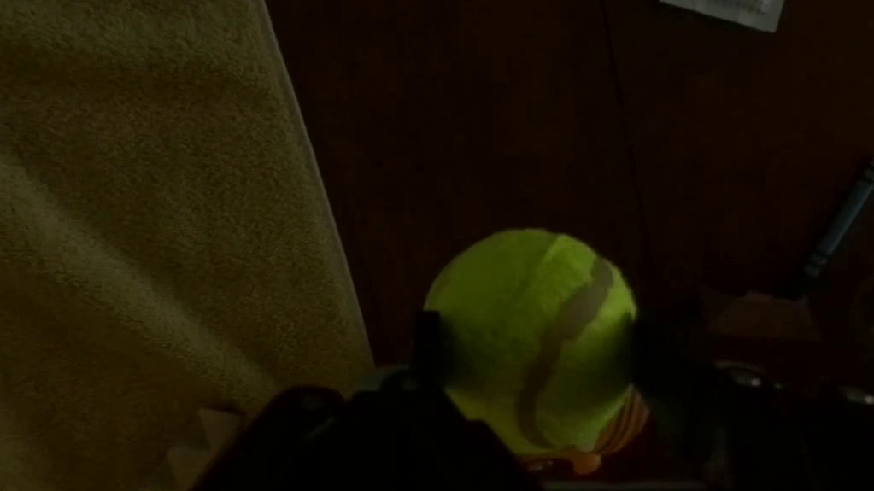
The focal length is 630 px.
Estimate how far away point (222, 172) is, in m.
0.326
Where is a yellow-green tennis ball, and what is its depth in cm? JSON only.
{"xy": [528, 296], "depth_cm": 16.3}
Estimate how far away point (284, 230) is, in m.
0.334
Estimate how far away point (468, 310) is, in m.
0.167
